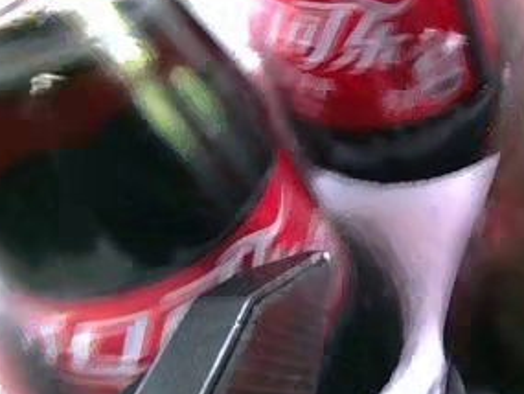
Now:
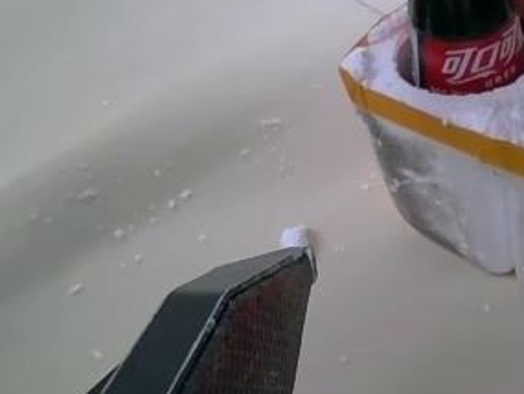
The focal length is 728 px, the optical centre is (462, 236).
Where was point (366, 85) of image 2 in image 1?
out of view
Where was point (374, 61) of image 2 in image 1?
out of view
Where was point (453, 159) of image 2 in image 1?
out of view
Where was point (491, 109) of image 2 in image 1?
out of view
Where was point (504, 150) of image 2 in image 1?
out of view
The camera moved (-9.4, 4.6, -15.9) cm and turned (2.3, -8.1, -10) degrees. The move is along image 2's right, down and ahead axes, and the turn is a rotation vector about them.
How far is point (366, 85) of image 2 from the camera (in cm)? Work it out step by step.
In image 1: out of view, so can't triangulate
Depth ≈ 31.2 cm
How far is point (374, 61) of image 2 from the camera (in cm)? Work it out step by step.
In image 1: out of view, so can't triangulate
Depth ≈ 32.2 cm
